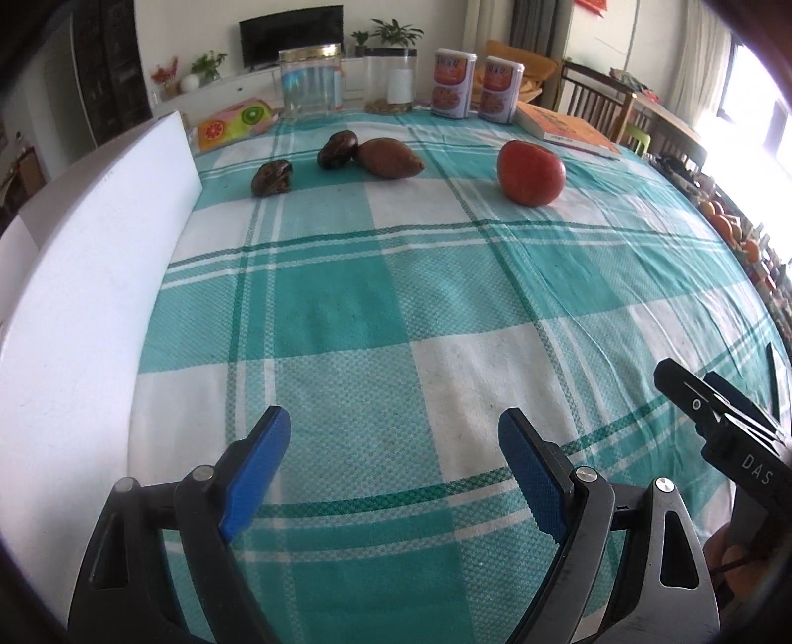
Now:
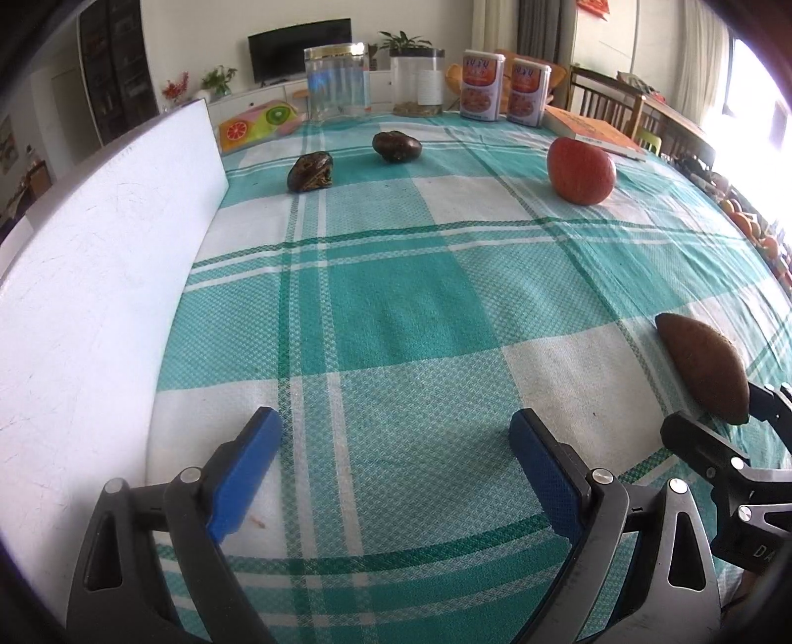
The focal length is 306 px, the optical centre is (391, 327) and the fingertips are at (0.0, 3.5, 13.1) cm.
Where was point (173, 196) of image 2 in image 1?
[152, 206]
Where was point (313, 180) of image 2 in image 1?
[274, 186]
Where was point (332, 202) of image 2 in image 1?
[288, 207]
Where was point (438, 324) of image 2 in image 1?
[357, 320]
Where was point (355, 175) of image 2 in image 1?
[313, 179]
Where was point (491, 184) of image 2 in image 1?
[439, 186]
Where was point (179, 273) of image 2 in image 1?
[157, 274]
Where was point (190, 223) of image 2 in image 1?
[167, 228]
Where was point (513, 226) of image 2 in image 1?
[448, 229]
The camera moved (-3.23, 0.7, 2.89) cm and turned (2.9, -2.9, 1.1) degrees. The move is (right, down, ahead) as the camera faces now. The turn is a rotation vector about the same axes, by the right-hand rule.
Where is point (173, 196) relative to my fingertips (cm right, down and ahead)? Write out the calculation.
Same point in image 1: (152, 206)
Lens distortion: too large to triangulate
Depth ≈ 14.9 cm
Right of the camera ≈ -14.3 cm
Down from the camera ≈ -8.6 cm
Offset = (right, down, depth) − fingertips = (-14.3, -8.6, 14.9) − (0.0, 3.5, 13.1) = (-14.3, -12.1, 1.8) cm
Between the fingers? no
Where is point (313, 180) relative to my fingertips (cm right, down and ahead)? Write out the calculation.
Same point in image 1: (274, 186)
Lens distortion: too large to triangulate
Depth ≈ 22.1 cm
Right of the camera ≈ -6.3 cm
Down from the camera ≈ -11.8 cm
Offset = (right, down, depth) − fingertips = (-6.3, -11.8, 22.1) − (0.0, 3.5, 13.1) = (-6.3, -15.3, 9.0) cm
Between the fingers? no
